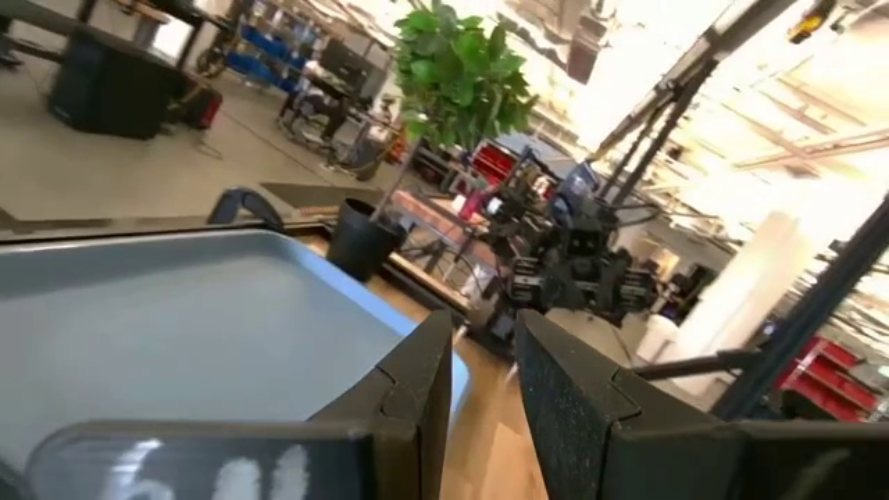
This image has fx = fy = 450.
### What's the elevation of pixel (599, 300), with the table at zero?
7.2 inches.

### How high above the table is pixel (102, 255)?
0.7 inches.

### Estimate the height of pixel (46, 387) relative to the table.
0.0 inches.

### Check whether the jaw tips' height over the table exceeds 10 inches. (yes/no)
No.

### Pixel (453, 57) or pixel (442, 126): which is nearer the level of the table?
Pixel (442, 126).

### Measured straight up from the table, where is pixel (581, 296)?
6.9 inches.

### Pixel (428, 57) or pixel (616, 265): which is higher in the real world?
Pixel (428, 57).

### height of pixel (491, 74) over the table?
13.9 inches.

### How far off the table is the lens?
9.9 inches.

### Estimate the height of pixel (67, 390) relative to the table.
0.0 inches.

